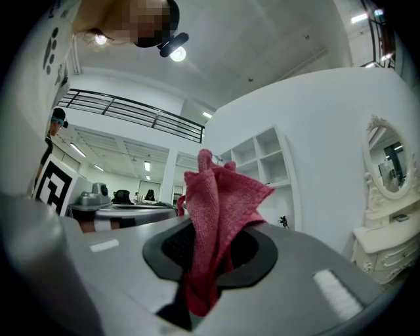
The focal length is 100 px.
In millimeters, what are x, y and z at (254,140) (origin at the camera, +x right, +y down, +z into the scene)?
(496, -295, 1114)

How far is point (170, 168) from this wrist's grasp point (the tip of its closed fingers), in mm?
2434

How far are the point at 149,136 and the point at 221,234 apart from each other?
281.2 centimetres

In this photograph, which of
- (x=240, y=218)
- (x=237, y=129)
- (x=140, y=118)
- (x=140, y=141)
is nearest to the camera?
(x=240, y=218)

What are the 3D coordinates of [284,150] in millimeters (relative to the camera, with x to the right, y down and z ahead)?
(662, -137, 794)

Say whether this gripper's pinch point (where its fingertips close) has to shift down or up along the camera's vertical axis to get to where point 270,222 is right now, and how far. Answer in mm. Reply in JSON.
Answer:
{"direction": "down", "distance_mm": 604}

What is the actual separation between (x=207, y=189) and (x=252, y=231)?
0.048 m

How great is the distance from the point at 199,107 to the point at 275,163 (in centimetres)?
413.2

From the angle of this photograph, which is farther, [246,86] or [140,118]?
[246,86]

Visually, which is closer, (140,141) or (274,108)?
(274,108)

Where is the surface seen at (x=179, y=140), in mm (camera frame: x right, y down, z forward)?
(-941, -706, 2629)

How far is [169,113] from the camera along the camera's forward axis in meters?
2.907

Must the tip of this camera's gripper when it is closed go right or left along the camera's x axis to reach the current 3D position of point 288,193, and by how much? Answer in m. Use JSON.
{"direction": "right", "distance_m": 0.801}

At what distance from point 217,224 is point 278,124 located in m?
1.462

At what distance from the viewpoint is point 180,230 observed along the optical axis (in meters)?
0.067

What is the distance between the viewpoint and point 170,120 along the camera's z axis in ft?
9.400

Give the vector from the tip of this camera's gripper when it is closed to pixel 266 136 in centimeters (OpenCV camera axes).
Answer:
(65.7, -39.8, 97.7)

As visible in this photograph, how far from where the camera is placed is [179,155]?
2970 mm

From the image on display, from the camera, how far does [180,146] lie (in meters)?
2.607

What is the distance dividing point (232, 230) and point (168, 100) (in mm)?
4468

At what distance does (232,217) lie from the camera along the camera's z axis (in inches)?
2.72

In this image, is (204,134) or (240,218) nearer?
(240,218)

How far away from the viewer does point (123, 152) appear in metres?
2.942

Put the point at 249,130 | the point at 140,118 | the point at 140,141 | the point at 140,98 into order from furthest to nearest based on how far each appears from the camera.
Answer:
the point at 140,98 → the point at 140,118 → the point at 140,141 → the point at 249,130

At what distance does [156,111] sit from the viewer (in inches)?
107.49

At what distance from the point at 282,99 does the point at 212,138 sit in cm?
182.8

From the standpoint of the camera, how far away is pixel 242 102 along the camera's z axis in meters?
1.838
